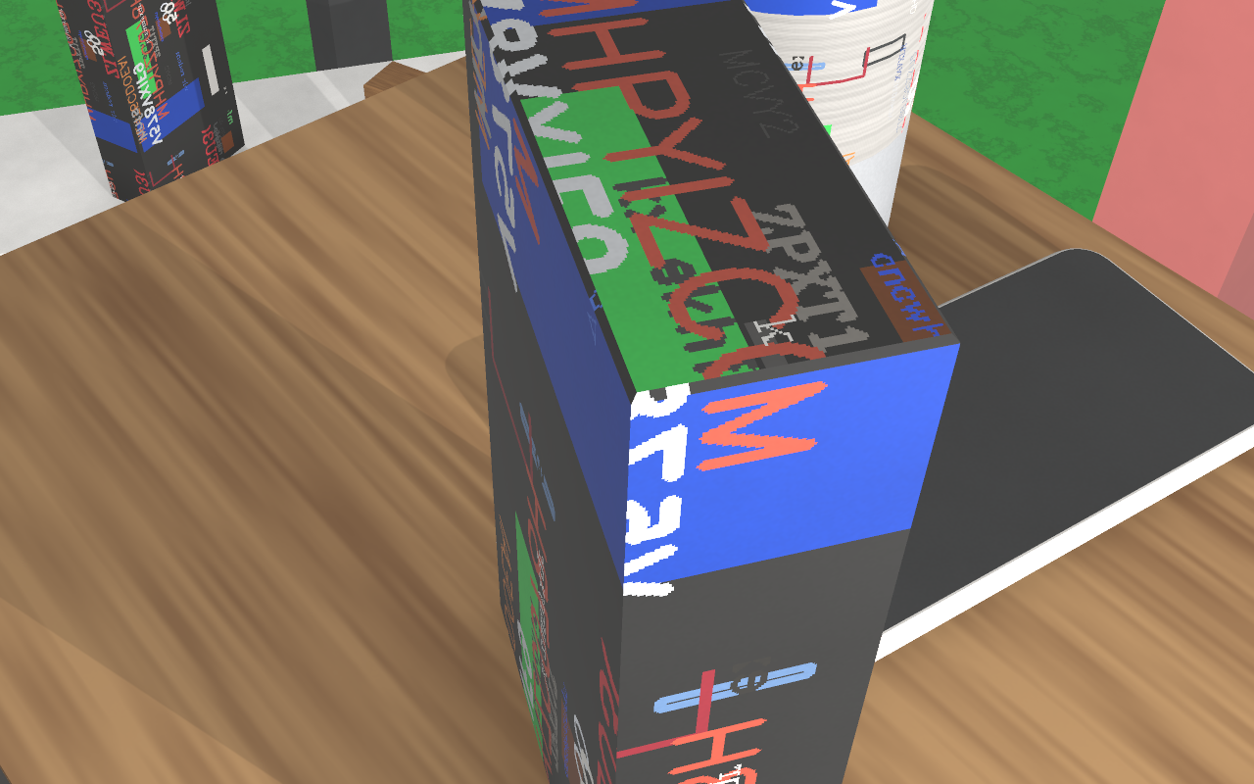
Order the surface at (381, 285) and the surface at (1245, 305) by distance to the camera: which is closest? Answer in a sentence.
=> Comparing the surface at (381, 285) with the surface at (1245, 305), the nearer to the camera is the surface at (381, 285).
Work out how far the surface at (997, 487) is from the camera's viewpoint. In inches, please. Roughly is fine. Answer in a sentence.
=> Looking through the camera, the surface at (997, 487) is about 13 in away.
Is the surface at (1179, 554) nearer to the point the photo was taken from than the surface at (1159, 204)? True or false?
=> true
If you measured straight from the surface at (757, 1) to the surface at (381, 285) with a ruler, what would you get? In inches, please. Roughly is fine. Answer in a sentence.
=> The distance from the surface at (757, 1) to the surface at (381, 285) is 5 in.
How far is the surface at (997, 487) located from the surface at (1159, 204)? In inches, please. Roughly is fine. Answer in a sentence.
=> The actual distance between the surface at (997, 487) and the surface at (1159, 204) is close to 42 in.
Estimate depth: the surface at (174, 477). In inches, please. Roughly is fine. Answer in a sentence.
=> From the viewpoint of this photo, the surface at (174, 477) is 13 in away.
I'd like to know the distance between the surface at (1179, 554) and the surface at (174, 477). In inches, please. Roughly is fine. Answer in a sentence.
=> The distance separating the surface at (1179, 554) and the surface at (174, 477) is roughly 9 in.
